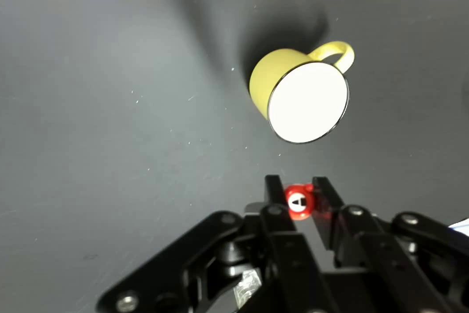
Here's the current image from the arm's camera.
I'm about to grab the cup. How wide is it? Answer in mm.

108 millimeters.

What's the distance to the cup from the camera position? Answer in mm.

338 millimeters.

